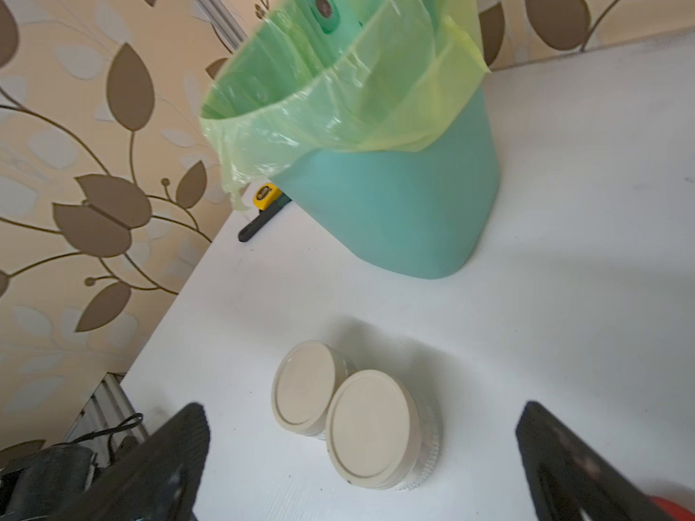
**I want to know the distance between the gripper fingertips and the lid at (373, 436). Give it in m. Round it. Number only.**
0.19

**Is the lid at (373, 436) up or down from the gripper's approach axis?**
down

